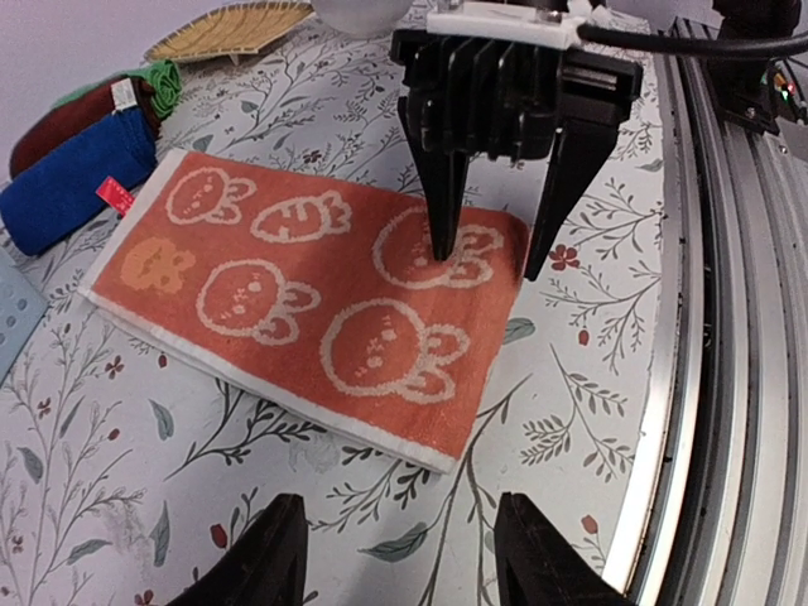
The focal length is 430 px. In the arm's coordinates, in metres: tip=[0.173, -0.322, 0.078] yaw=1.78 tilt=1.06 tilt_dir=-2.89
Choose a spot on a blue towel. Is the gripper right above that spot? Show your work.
Blue towel: at (52, 198)
Going straight down, the gripper lands at: (415, 533)
Error right in the picture ≈ -0.276 m
Error up in the picture ≈ 0.200 m
Picture right, in the arm's axes = (cos(yaw), sin(yaw)) = (cos(1.78), sin(1.78)) = (-0.208, 0.978)
Picture up, in the arm's axes = (-sin(yaw), cos(yaw)) = (-0.978, -0.208)
Move = error right × picture right + error up × picture up = -0.276 × (-0.208, 0.978) + 0.200 × (-0.978, -0.208) = (-0.138, -0.312) m
Target = tip + move = (0.173, -0.322) + (-0.138, -0.312) = (0.035, -0.634) m
Distance to move = √((-0.138)² + (-0.312)²) = 0.341 m
Lined up (within 0.02 m)? 0.341 ≥ 0.02, so no
